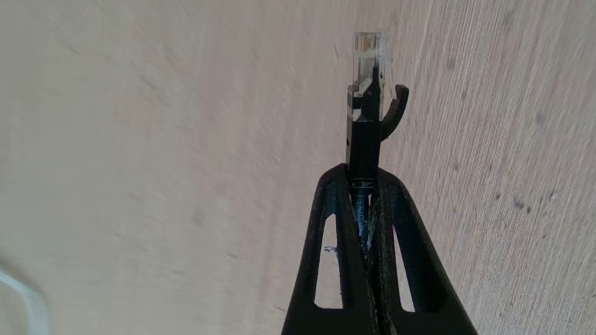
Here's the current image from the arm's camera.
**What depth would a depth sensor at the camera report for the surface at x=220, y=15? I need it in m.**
0.22 m.

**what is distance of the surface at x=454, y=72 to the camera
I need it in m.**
0.19 m.

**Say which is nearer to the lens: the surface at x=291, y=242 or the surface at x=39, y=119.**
The surface at x=291, y=242.

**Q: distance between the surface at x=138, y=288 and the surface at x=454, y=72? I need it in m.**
0.22 m.

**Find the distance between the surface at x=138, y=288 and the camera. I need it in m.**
0.26 m.

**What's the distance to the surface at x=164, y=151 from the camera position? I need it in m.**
0.24 m.

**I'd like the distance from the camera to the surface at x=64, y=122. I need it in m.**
0.26 m.

